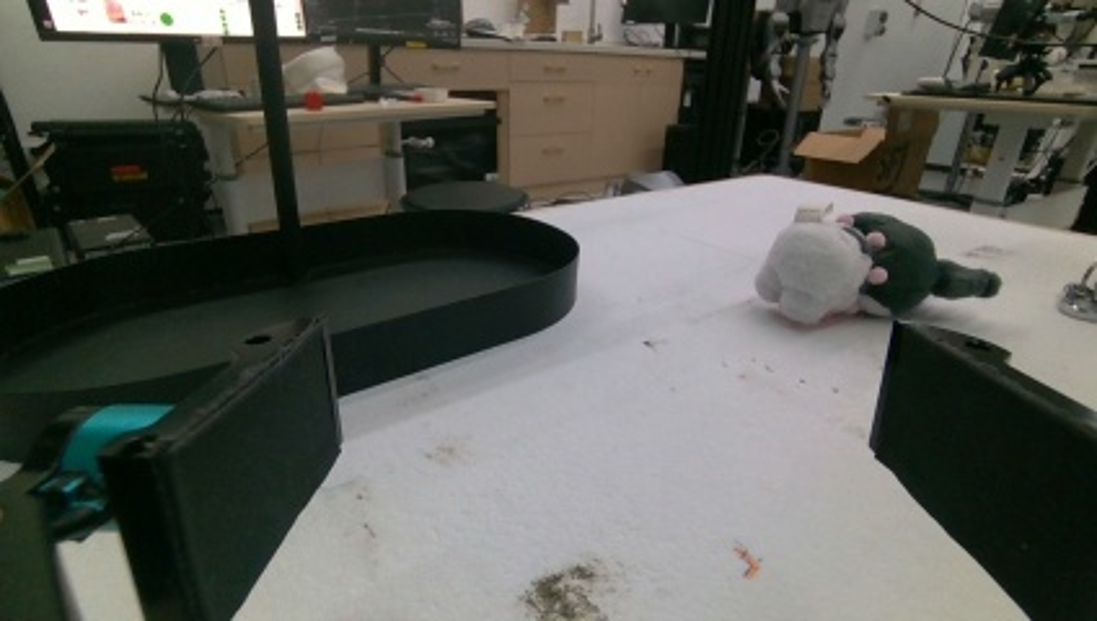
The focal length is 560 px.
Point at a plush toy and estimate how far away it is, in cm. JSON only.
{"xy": [857, 265], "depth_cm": 29.3}
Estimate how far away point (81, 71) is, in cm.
225.2
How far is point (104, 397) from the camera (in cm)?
18.8
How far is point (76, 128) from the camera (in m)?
2.073
